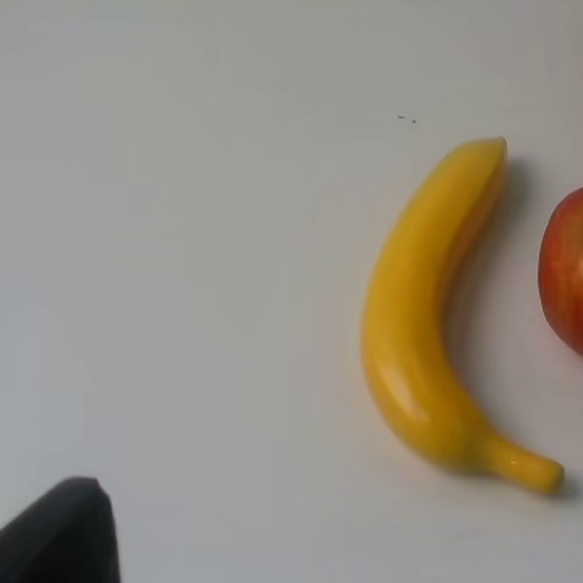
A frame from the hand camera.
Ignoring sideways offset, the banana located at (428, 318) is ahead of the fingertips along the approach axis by 0.283 meters.
